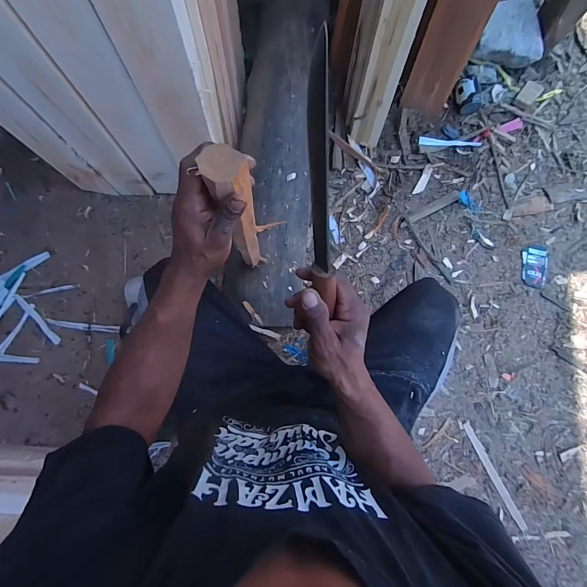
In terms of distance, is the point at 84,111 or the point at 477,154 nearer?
the point at 84,111

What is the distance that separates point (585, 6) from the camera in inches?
31.48

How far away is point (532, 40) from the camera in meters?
0.879

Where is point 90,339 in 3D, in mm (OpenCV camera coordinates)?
(-551, 126, 856)

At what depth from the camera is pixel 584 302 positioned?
2.776 ft

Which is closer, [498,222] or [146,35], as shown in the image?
[146,35]

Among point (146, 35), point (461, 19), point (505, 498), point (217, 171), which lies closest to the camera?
point (217, 171)

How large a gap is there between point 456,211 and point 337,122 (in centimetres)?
42.1

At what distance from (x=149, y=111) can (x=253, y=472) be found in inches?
24.41

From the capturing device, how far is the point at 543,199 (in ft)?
2.900

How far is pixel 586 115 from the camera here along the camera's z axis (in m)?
0.921

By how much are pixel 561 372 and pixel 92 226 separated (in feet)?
4.441

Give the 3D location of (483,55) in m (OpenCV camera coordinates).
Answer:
(0.537, -0.671, 0.890)

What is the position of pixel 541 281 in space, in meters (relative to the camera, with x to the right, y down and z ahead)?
(0.672, -0.033, 0.855)

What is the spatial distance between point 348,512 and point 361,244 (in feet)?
2.269

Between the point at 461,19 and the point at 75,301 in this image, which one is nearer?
the point at 461,19

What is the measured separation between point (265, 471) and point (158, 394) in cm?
15.1

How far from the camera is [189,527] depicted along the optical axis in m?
0.238

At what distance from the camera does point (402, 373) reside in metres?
0.530

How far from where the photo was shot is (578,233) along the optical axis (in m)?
0.878

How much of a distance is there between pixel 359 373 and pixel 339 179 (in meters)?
0.706

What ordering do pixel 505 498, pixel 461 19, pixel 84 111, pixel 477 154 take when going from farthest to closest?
pixel 477 154 → pixel 505 498 → pixel 461 19 → pixel 84 111

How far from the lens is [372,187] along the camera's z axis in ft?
2.941
